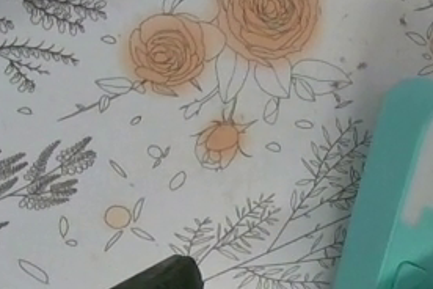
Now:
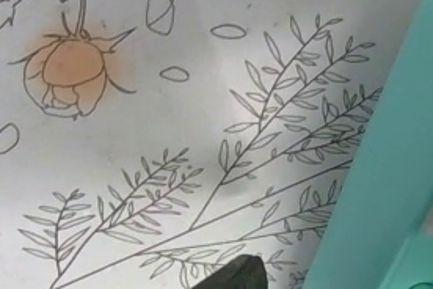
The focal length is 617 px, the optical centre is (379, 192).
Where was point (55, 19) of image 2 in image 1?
[219, 112]
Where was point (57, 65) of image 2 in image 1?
[214, 138]
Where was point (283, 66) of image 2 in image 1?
[330, 146]
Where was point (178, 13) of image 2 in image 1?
[279, 113]
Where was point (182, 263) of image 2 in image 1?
[260, 277]
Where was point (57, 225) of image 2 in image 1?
[191, 242]
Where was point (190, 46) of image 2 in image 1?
[283, 131]
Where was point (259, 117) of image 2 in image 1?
[315, 176]
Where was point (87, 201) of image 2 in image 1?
[211, 226]
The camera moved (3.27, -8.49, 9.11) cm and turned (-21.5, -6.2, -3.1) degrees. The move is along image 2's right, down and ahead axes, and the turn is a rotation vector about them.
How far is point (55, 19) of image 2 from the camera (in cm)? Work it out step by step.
Same point in image 1: (219, 112)
Lens distortion: small
With the camera's turn undone = (219, 112) rotated by (21.5, 6.2, 3.1) degrees = (285, -152)
Shift in x = 285 - 55 = 230 px
Pixels from centre = 285 - 379 = -94 px
Depth = (focal length · move right - pixels from centre · move ahead) / shift = (617 · 3.27 - (-94) · 9.11) / 230 = (2017.59 - (-856.34)) / 230 = 2873.93 / 230 = 12.5 cm
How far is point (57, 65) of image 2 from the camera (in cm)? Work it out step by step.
Same point in image 1: (214, 138)
Lens distortion: small
With the camera's turn undone = (214, 138) rotated by (21.5, 6.2, 3.1) degrees = (280, -120)
Shift in x = 280 - 57 = 223 px
Pixels from centre = 280 - 379 = -99 px
Depth = (focal length · move right - pixels from centre · move ahead) / shift = (617 · 3.27 - (-99) · 9.11) / 223 = (2017.59 - (-901.89)) / 223 = 2919.48 / 223 = 13.1 cm
